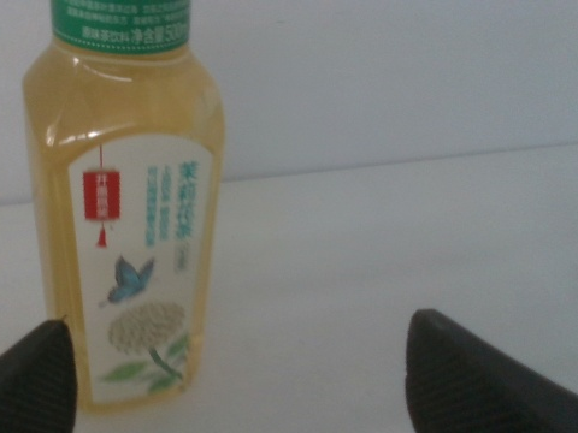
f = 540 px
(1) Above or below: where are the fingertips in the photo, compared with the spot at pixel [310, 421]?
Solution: Above.
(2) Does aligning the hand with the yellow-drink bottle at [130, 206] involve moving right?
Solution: No.
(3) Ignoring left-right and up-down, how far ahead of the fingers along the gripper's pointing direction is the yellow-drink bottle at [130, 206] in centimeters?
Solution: 7.0
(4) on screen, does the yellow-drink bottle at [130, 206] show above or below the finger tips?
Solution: Above.
